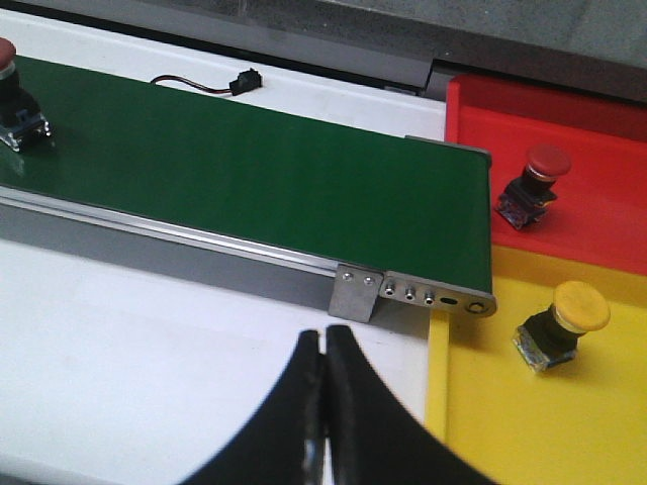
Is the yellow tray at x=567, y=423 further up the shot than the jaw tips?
no
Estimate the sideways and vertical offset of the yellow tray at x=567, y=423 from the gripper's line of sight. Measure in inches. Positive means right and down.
(6.9, 7.2)
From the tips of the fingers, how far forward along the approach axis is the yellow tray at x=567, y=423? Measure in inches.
7.3
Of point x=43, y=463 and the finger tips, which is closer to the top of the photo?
the finger tips
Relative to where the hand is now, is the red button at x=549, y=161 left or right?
right
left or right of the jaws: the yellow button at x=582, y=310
right
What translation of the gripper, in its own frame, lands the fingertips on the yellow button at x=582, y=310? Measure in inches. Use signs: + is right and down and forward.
(6.9, 3.8, 7.7)
